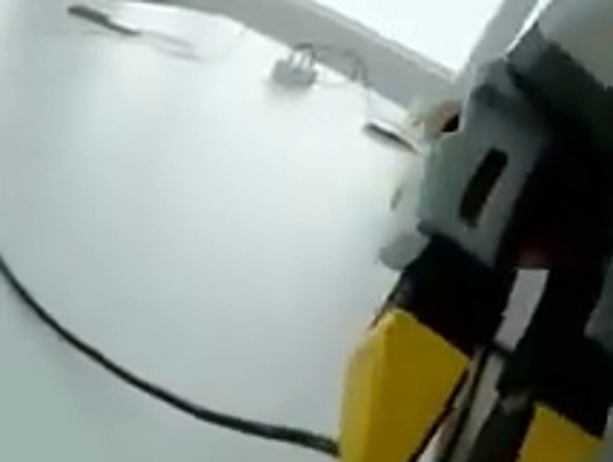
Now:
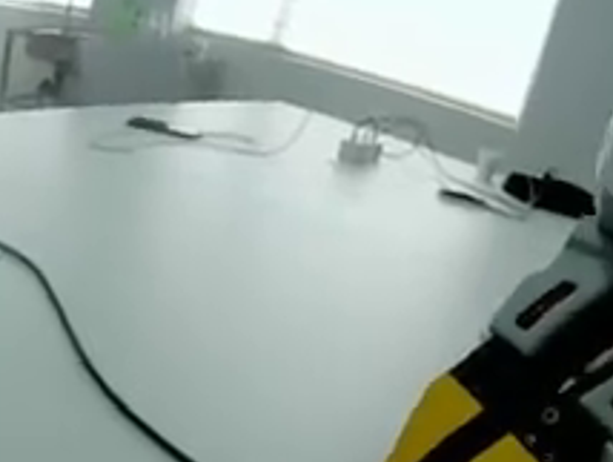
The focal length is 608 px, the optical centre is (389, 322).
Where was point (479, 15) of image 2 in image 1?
out of view
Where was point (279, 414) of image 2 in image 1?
[169, 310]
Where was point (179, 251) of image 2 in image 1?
[94, 136]
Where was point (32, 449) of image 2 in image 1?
out of view
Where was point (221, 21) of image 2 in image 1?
out of view
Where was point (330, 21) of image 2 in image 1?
out of view
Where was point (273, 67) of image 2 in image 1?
out of view
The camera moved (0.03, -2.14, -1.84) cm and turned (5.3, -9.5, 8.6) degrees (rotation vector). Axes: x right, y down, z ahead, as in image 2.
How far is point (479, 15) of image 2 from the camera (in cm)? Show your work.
In image 1: out of view, so can't triangulate
Estimated depth: about 234.2 cm
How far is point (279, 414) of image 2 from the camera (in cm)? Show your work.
In image 1: (169, 310)
Lens distortion: too large to triangulate
Estimated depth: about 45.9 cm
